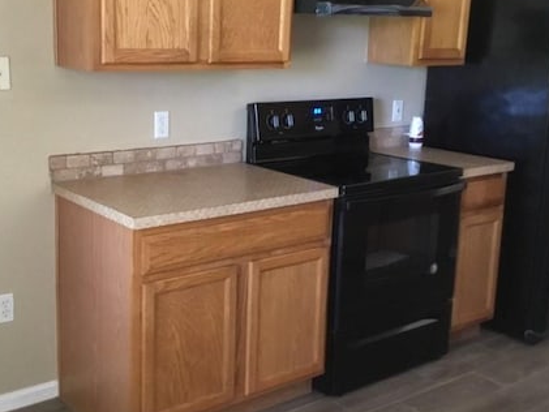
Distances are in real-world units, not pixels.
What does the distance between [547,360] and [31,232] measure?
2398 millimetres

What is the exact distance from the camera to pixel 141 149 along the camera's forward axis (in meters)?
2.89

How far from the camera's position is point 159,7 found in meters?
2.47

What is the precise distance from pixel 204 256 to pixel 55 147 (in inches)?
28.8

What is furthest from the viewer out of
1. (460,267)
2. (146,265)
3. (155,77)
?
(460,267)

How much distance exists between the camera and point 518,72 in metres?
3.49

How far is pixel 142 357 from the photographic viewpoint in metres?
2.41

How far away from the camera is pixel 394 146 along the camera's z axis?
3.83m

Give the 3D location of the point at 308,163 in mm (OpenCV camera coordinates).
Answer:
(151, -191, 3266)

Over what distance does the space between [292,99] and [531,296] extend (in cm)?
150

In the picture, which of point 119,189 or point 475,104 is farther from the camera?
point 475,104

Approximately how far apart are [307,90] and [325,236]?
89cm

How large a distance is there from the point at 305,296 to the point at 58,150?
109 centimetres

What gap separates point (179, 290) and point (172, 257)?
13 cm

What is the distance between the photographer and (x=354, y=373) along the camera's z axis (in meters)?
3.04

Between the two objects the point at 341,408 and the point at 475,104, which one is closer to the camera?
the point at 341,408

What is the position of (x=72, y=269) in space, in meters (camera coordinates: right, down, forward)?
(-0.76, 0.24, 2.69)

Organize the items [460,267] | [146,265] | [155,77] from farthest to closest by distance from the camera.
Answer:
[460,267] > [155,77] > [146,265]

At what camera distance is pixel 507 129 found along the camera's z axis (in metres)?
3.58

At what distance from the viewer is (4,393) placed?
2.76m

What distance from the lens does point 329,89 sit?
11.4 feet

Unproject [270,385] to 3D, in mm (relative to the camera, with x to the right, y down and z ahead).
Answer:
(-17, 680, 2796)

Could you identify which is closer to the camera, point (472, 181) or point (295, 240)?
point (295, 240)
